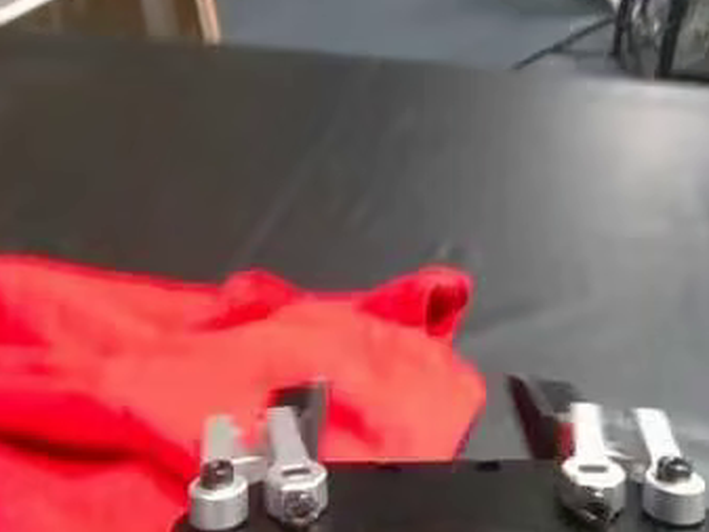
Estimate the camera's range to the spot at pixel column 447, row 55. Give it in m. The depth is 2.540 m.
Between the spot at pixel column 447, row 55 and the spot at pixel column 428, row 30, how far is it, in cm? ~25.7 cm
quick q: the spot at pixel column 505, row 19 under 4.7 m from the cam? yes
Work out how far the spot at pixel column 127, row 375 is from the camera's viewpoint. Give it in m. The spot at pixel column 127, row 375 sits about 0.283 m away.
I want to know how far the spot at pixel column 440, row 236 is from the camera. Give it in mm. Somewhere near 409 mm.
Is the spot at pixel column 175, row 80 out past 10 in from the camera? yes
